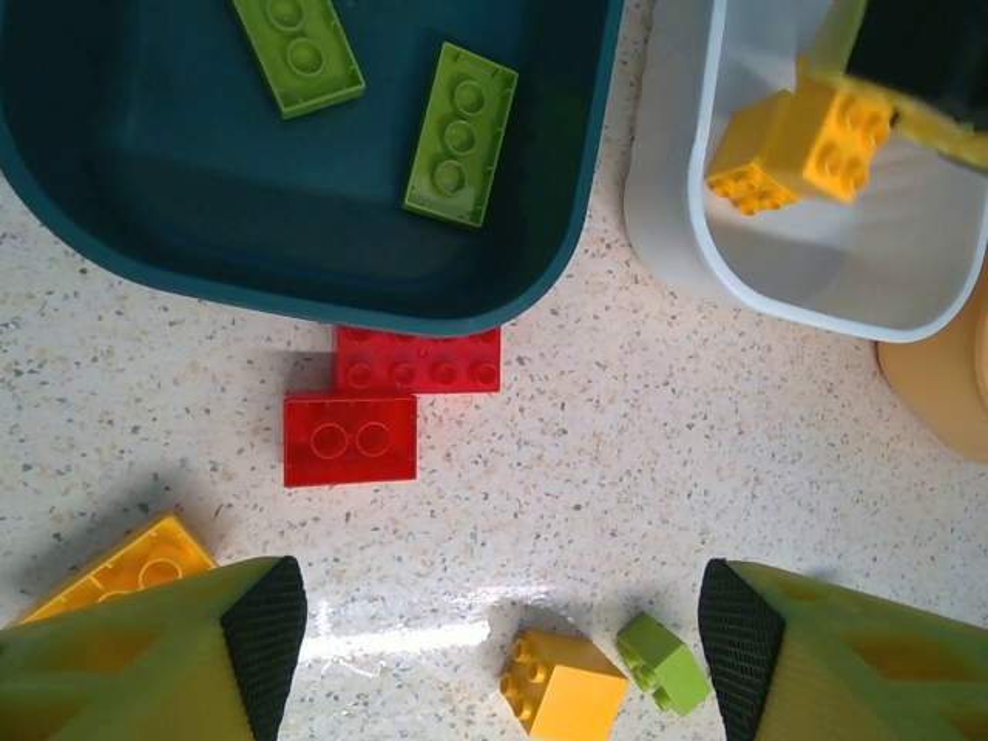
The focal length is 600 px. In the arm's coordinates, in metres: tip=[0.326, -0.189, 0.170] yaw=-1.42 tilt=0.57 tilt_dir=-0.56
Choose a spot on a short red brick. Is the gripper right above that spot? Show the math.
Short red brick: at (351, 440)
Where the gripper would land: (360, 445)
Error right in the picture ≈ -0.004 m
Error up in the picture ≈ 0.003 m
Picture right, in the arm's axes = (cos(yaw), sin(yaw)) = (cos(-1.42), sin(-1.42)) = (0.150, -0.989)
Picture up, in the arm's axes = (-sin(yaw), cos(yaw)) = (0.989, 0.150)
Move = error right · picture right + error up · picture up = -0.004 · (0.150, -0.989) + 0.003 · (0.989, 0.150) = (0.002, 0.004) m
Goal = tip + move = (0.326, -0.189) + (0.002, 0.004) = (0.328, -0.185) m
Distance to move = √(0.002² + 0.004²) = 0.004 m
Lined up (within 0.02 m)? 0.004 < 0.02, so yes
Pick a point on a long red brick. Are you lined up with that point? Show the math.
Long red brick: at (419, 360)
Where the gripper would land: (360, 445)
Error right in the picture ≈ 0.022 m
Error up in the picture ≈ 0.031 m
Picture right, in the arm's axes = (cos(yaw), sin(yaw)) = (cos(-1.42), sin(-1.42)) = (0.150, -0.989)
Picture up, in the arm's axes = (-sin(yaw), cos(yaw)) = (0.989, 0.150)
Move = error right · picture right + error up · picture up = 0.022 · (0.150, -0.989) + 0.031 · (0.989, 0.150) = (0.034, -0.017) m
Goal = tip + move = (0.326, -0.189) + (0.034, -0.017) = (0.360, -0.206) m
Distance to move = √(0.034² + (-0.017)²) = 0.038 m
Lined up (within 0.02 m)? 0.038 ≥ 0.02, so no
